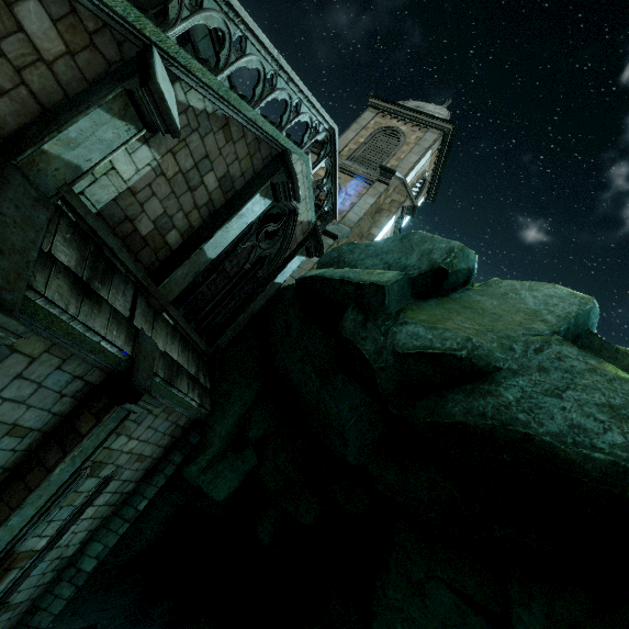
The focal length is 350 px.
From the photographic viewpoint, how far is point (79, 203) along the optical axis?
4.87 meters

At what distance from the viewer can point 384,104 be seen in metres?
21.6

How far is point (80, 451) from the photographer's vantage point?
5715 mm

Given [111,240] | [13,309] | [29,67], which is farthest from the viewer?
[111,240]

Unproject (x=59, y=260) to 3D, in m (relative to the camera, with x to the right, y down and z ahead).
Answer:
(-3.37, -0.71, 4.62)

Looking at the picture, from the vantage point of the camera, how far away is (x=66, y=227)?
4.79 meters

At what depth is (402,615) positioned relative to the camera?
8.21m

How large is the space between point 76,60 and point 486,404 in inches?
299

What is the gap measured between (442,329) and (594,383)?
2336 millimetres

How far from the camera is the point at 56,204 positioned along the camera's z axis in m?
4.66

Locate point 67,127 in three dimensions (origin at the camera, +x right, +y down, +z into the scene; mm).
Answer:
(-3034, -2292, 4321)

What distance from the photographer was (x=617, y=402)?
15.9 feet

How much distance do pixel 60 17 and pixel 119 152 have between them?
146 cm

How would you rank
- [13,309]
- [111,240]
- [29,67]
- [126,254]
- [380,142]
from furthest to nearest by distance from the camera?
[380,142] > [126,254] > [111,240] > [29,67] > [13,309]

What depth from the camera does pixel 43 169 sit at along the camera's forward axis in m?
4.34

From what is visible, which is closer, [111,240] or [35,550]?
[111,240]

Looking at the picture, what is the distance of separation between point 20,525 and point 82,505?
2.35 meters

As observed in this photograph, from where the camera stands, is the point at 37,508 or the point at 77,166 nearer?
the point at 77,166

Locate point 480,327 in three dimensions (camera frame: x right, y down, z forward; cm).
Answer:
(305, 24, 651)

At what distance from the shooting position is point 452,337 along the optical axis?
21.1 ft

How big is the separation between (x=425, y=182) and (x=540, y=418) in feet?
65.9

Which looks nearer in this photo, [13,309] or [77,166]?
[13,309]

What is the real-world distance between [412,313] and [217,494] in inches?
292
